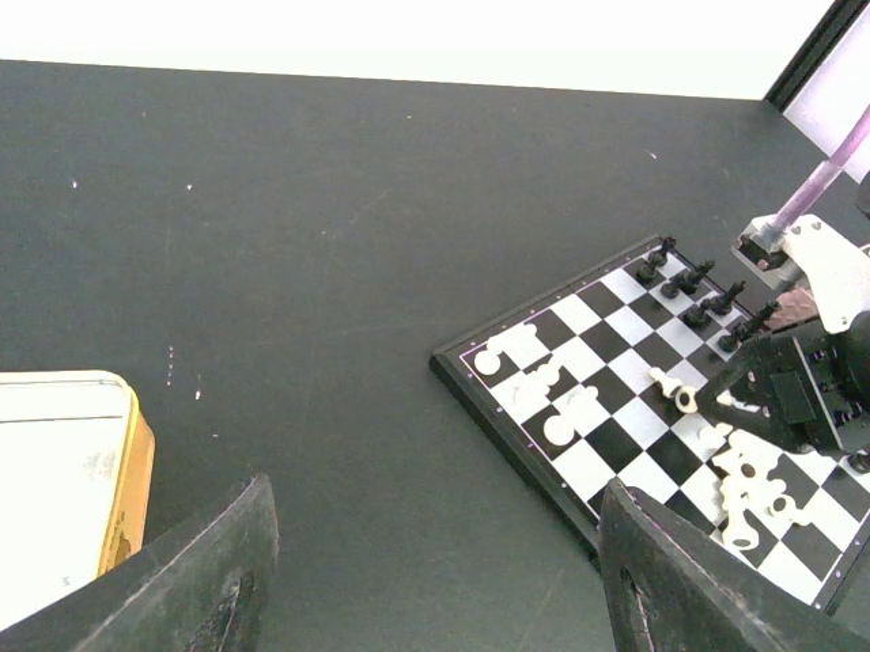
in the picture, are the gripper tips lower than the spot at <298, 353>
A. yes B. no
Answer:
A
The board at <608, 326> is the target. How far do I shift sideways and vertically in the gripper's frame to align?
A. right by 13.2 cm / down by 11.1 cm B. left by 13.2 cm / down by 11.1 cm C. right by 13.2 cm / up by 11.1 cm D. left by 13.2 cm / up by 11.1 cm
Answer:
A
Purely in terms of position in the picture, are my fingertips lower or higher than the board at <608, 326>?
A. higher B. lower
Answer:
B
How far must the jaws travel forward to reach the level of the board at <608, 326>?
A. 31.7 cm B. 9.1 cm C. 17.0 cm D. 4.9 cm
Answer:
A
